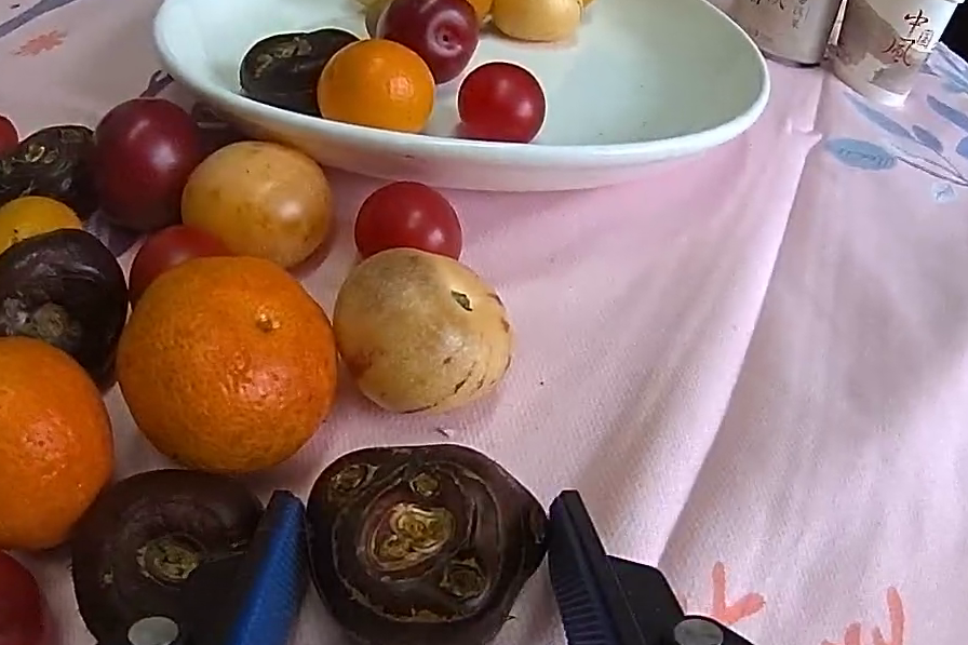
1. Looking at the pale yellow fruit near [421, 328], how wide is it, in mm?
38 millimetres
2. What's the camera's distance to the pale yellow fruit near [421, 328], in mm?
137 millimetres
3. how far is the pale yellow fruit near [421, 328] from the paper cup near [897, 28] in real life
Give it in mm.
341 millimetres
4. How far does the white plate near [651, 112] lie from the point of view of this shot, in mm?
249 millimetres
